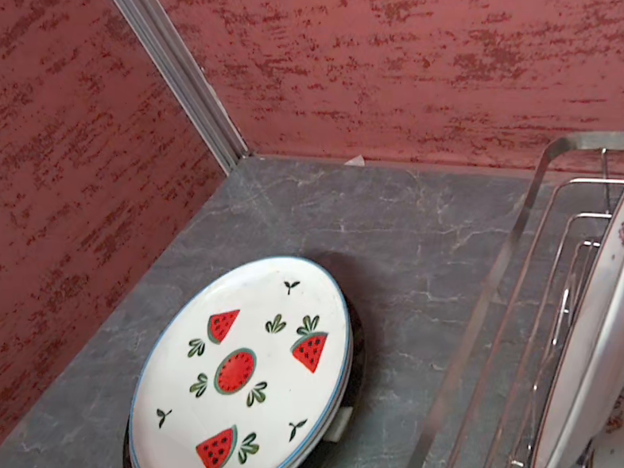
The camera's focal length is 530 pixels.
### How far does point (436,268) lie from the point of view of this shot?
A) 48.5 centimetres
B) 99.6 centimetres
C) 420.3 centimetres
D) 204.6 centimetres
A

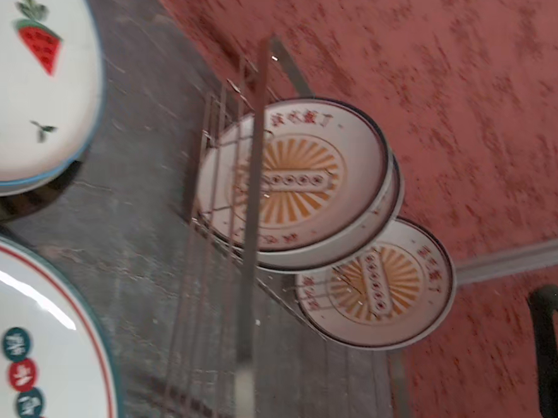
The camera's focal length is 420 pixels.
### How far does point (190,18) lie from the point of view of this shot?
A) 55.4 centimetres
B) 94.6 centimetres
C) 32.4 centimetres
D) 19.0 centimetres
A

